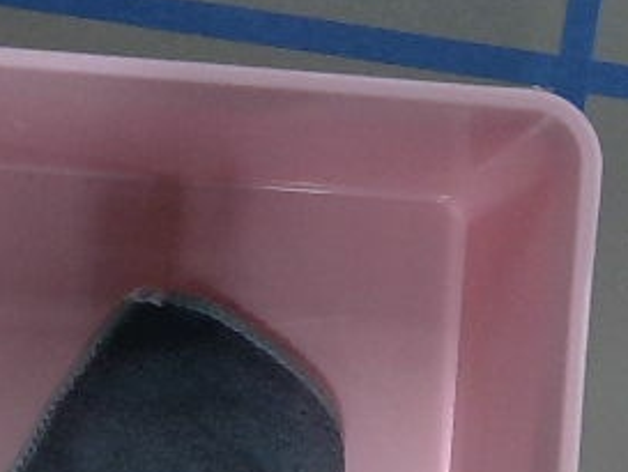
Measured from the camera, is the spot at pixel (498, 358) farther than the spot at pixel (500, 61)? no
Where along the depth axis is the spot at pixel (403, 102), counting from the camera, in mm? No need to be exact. 228
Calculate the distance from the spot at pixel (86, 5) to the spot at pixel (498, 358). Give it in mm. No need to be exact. 162
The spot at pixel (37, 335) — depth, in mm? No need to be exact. 320
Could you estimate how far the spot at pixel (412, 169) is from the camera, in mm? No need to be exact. 295
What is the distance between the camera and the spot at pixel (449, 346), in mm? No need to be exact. 323
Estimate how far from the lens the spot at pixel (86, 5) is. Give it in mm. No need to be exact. 330
